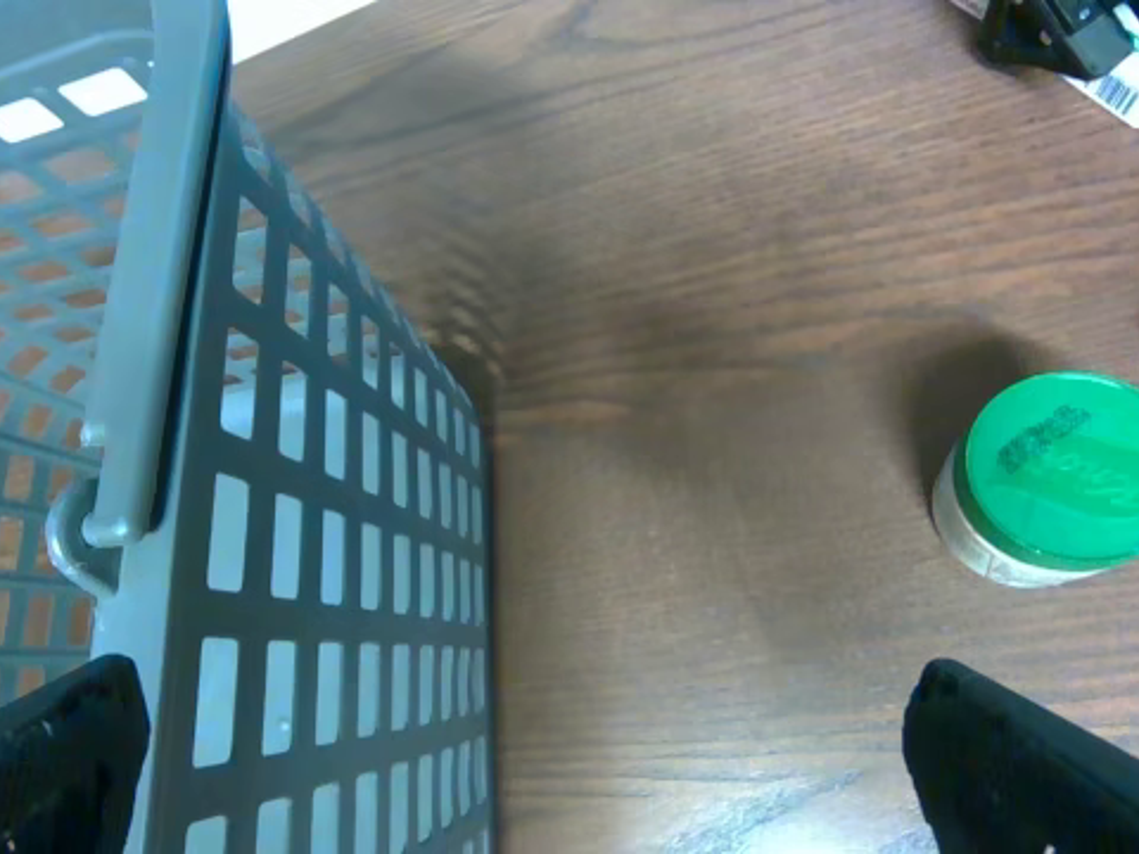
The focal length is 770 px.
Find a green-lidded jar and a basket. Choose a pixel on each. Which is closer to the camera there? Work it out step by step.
Green-lidded jar: at (1068, 478), depth ≈ 25.1 cm
Basket: at (124, 447), depth ≈ 12.9 cm
Comparison: 12.9 < 25.1
Answer: basket
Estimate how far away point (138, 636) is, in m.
0.130
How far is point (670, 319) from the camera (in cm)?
40.6
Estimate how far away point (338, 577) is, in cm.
21.8
